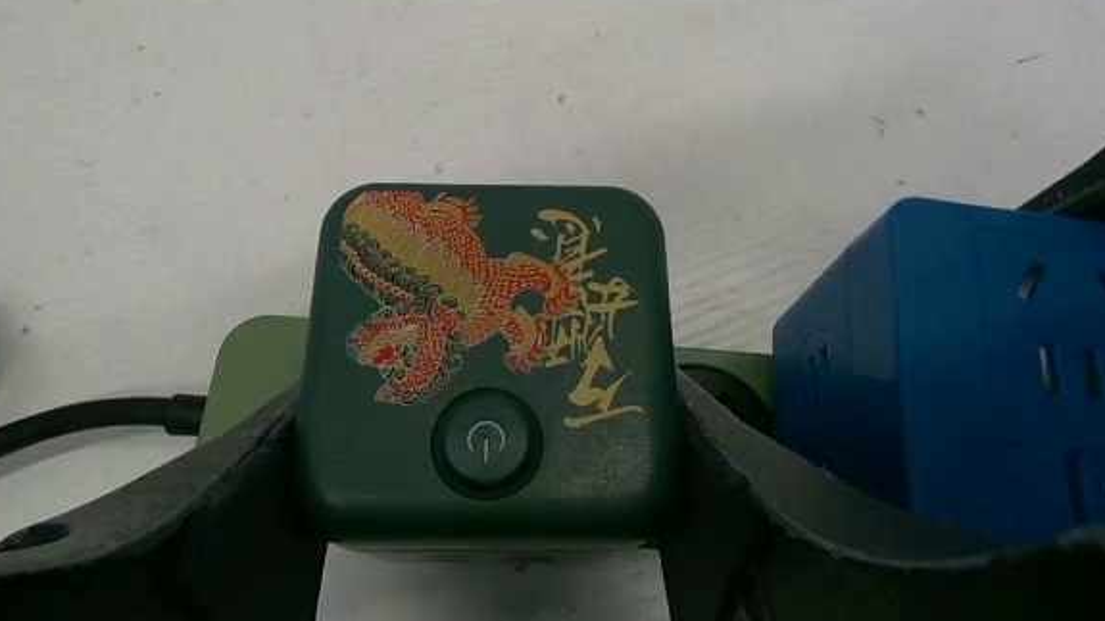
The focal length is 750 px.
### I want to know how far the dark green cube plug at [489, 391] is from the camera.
Roughly 0.107 meters

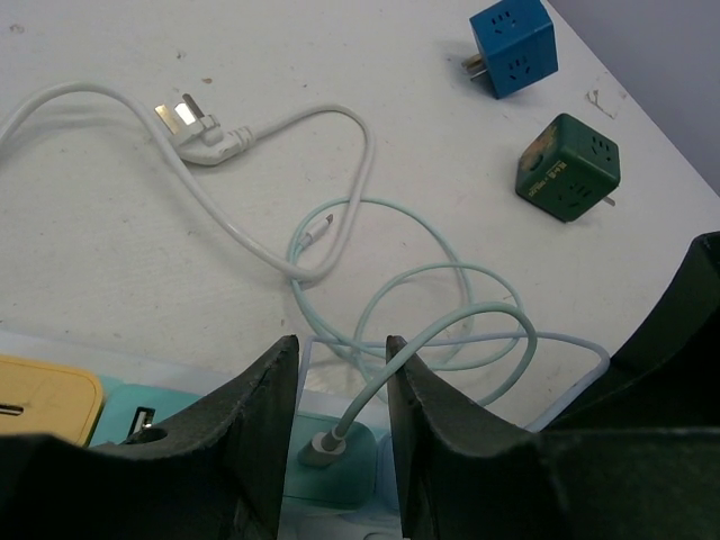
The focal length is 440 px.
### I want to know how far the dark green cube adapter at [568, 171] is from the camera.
Roughly 0.330 meters

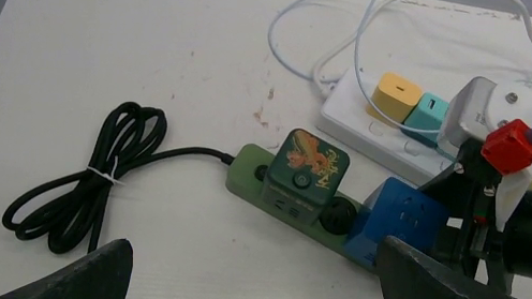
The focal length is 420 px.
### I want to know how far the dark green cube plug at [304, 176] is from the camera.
Roughly 0.330 meters

